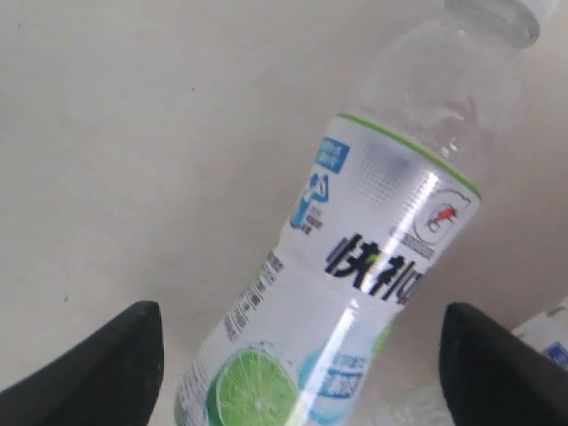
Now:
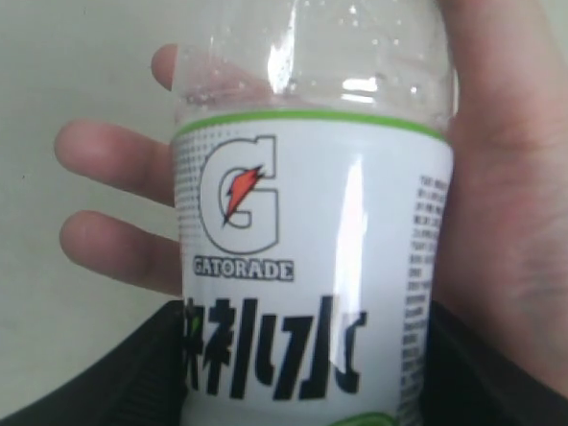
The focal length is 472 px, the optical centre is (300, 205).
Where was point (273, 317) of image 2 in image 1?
moved
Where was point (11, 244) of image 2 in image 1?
[182, 173]
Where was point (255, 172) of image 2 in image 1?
moved
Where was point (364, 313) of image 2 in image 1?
moved
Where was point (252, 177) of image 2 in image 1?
moved
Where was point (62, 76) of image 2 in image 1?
out of view
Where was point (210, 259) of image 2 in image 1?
moved
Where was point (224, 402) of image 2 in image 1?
moved
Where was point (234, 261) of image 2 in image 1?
moved
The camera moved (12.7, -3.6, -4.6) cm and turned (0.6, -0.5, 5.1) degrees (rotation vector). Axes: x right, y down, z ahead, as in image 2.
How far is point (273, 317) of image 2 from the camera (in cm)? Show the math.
Same point in image 1: it moved, so can't triangulate
Estimated depth ≈ 8.6 cm
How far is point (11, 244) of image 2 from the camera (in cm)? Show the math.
Same point in image 1: (182, 173)
Lens distortion: small
Corrected for the turn = (182, 173) rotated by (-0.6, 0.5, -5.1) degrees = (184, 188)
Parallax in x = 184 - 11 = 173 px
Pixels from centre = 184 - 300 = -116 px
Depth = (focal length × move right - pixels from centre × move ahead) / parallax = (472 × 12.7 - (-116) × (-4.6)) / 173 = (5994.4 - 533.6) / 173 = 5460.8 / 173 = 31.6 cm
